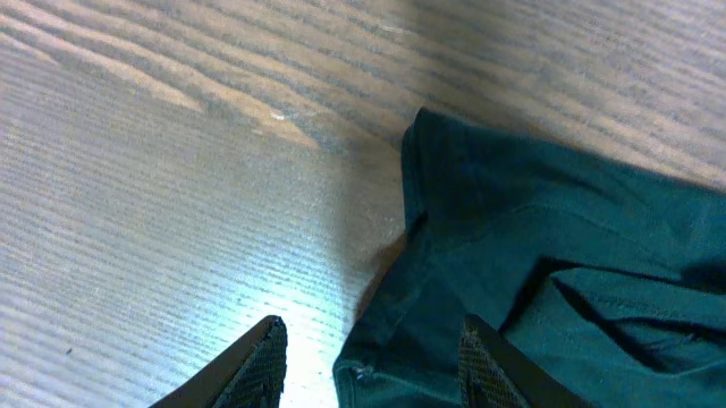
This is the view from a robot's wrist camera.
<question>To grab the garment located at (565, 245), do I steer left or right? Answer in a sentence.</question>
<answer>With the gripper as reference, the garment located at (565, 245) sits to the right.</answer>
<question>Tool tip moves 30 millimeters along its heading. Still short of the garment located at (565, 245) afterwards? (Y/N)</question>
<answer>Y.</answer>
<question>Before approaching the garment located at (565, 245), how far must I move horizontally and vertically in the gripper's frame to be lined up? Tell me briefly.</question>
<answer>Move 96 millimeters right and 22 millimeters down.</answer>
